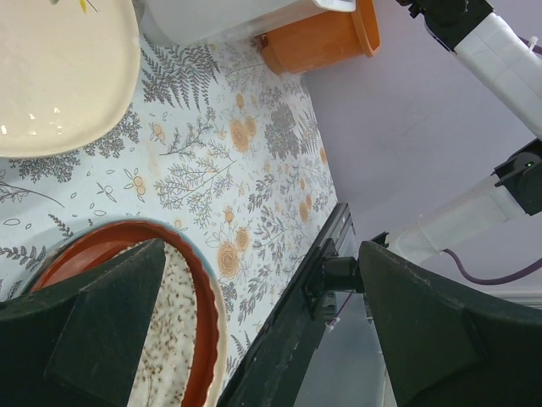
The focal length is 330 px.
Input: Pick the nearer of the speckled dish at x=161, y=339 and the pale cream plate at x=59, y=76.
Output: pale cream plate
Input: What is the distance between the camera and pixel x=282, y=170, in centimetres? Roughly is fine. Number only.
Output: 56
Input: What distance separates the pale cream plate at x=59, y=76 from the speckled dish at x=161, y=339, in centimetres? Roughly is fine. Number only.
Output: 20
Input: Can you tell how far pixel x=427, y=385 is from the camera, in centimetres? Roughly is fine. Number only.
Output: 9
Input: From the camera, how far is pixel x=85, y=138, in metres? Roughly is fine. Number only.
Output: 0.20
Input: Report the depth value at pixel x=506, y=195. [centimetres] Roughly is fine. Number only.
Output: 44
